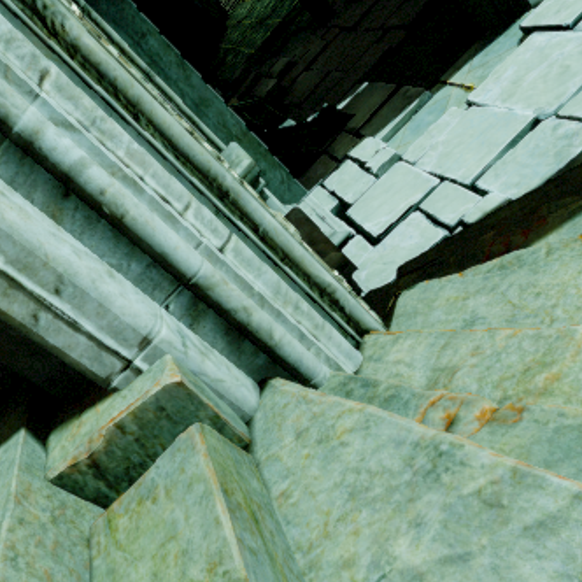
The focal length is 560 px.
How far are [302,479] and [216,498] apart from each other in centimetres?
32

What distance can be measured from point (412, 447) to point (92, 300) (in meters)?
0.98

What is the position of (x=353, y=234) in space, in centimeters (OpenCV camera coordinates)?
(56, -51, 584)

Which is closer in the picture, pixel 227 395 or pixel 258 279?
pixel 227 395

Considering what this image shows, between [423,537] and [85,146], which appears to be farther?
[85,146]

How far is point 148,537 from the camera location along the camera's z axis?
4.58 feet

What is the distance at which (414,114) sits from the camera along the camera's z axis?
22.6 feet

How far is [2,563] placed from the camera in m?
1.25

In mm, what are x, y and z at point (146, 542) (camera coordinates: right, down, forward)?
(-388, 677, 1385)

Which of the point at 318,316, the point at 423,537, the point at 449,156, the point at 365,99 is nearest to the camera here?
the point at 423,537

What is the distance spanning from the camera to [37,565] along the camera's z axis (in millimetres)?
1340

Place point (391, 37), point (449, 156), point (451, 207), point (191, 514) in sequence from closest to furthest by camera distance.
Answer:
point (191, 514) < point (451, 207) < point (449, 156) < point (391, 37)

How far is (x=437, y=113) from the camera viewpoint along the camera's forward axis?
6.52m

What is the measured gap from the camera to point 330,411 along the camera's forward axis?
1.67 meters

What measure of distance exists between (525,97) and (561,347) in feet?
13.2

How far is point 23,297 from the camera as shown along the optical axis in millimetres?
1558

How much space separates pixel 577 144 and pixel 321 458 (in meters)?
3.77

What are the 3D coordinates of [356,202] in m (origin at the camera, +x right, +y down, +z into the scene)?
(0.61, -0.84, 6.12)

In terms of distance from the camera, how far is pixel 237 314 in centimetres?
193

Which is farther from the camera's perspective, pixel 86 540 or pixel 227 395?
pixel 227 395

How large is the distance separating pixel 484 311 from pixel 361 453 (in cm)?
123

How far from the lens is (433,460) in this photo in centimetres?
132

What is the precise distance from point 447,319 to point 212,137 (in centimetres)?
444
